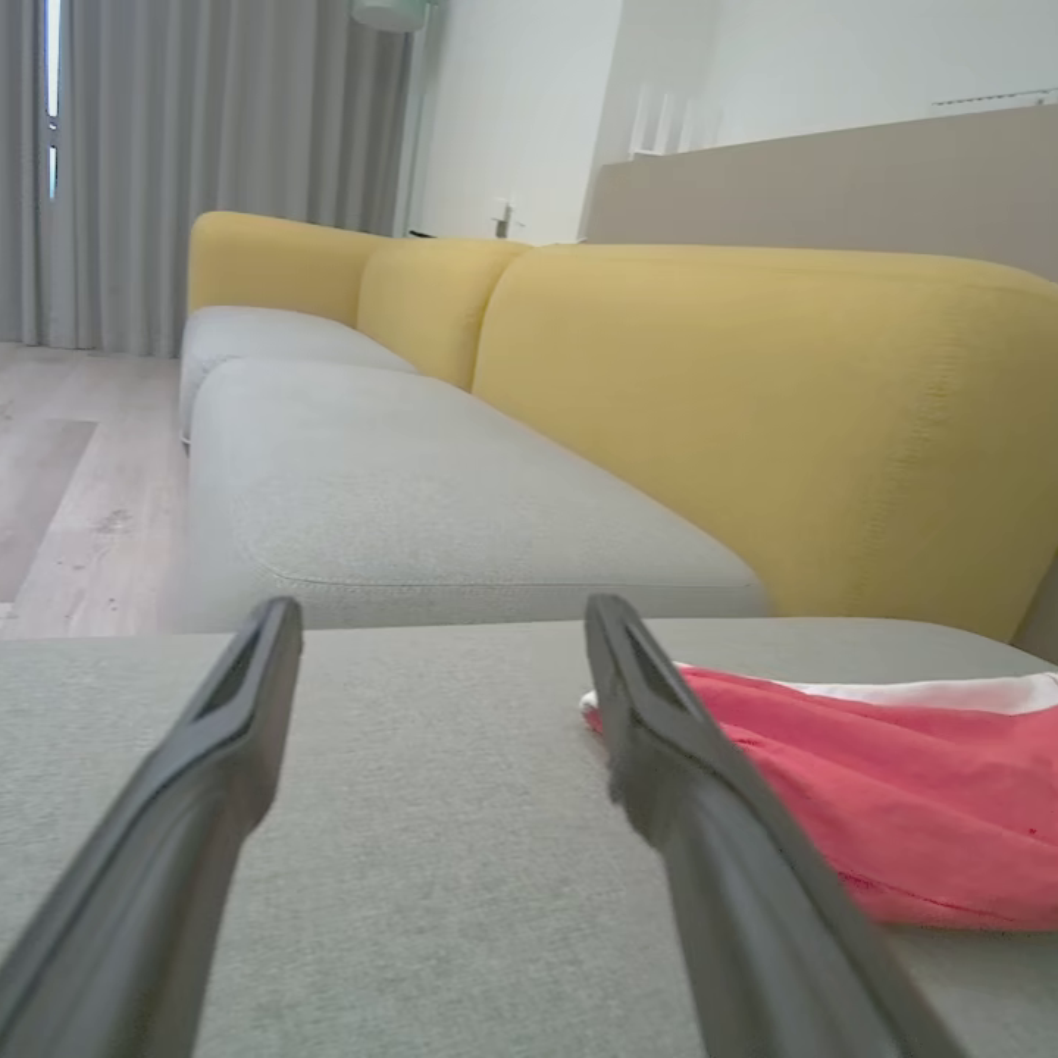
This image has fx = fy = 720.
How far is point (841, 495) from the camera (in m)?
0.74
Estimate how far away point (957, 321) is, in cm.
66.5
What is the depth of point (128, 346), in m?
3.30
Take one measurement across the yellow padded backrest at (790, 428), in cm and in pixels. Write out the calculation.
True span ≈ 41.4 cm
Endpoints: (772, 598), (810, 251)
Span in the image = √((810 - 772)² + (598 - 251)²) = 349 px
